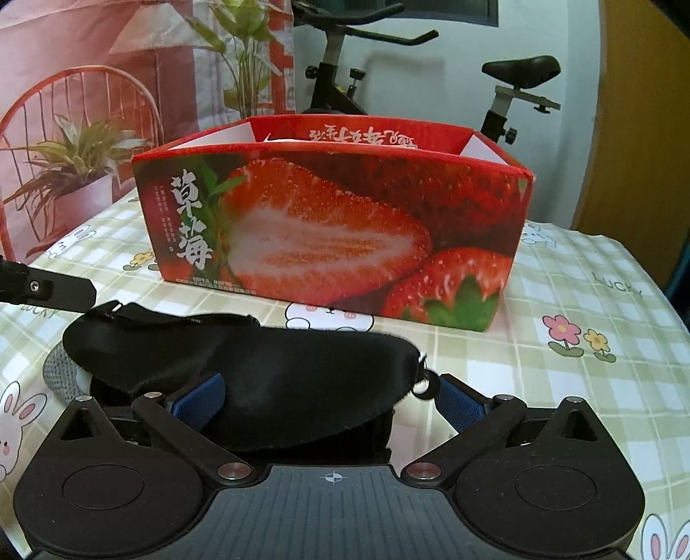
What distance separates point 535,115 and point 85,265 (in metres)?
1.359

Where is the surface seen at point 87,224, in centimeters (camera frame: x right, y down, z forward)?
(-42.9, -13.6, 43.8)

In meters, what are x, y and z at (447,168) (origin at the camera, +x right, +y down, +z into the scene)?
(0.069, -0.078, 0.169)

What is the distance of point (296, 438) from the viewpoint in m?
0.106

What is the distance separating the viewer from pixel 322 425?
0.348 feet

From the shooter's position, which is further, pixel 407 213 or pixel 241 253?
pixel 241 253

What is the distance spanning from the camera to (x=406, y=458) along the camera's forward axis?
0.152m

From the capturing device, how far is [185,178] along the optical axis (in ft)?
0.713

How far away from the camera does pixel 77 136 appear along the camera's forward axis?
41.3 cm

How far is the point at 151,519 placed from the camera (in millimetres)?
39

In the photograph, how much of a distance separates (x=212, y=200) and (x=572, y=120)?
1.121 m

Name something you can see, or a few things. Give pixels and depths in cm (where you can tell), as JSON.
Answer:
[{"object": "strawberry box", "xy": [337, 228], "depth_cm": 21.3}, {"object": "eye mask", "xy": [276, 379]}]

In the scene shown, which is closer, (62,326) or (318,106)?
(62,326)

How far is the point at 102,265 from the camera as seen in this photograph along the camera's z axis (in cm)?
32.9

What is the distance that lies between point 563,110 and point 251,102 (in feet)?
3.527

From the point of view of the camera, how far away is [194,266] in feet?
0.888

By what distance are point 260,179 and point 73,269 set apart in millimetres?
319

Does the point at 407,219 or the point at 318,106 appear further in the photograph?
the point at 318,106
